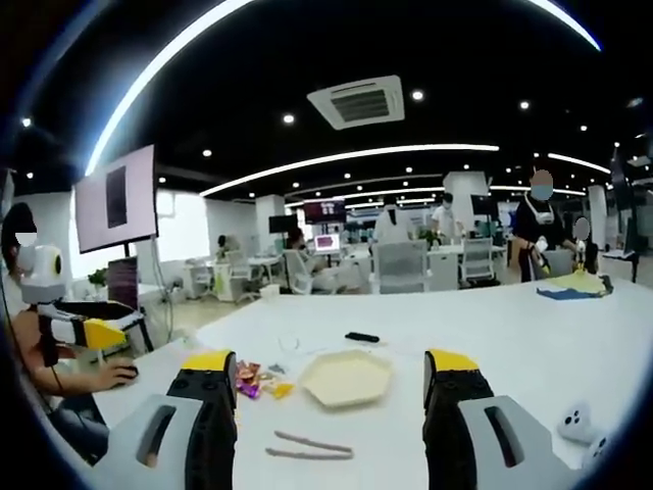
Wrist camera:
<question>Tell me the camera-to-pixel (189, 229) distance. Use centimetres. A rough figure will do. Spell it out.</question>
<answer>Four hundred fifty-eight centimetres.</answer>
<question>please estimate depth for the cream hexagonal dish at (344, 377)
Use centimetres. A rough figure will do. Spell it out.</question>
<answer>Forty-six centimetres.</answer>
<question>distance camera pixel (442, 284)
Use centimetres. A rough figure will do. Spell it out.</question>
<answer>Two hundred fifty-nine centimetres.</answer>
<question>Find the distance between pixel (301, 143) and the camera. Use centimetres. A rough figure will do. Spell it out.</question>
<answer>Three hundred forty-seven centimetres.</answer>
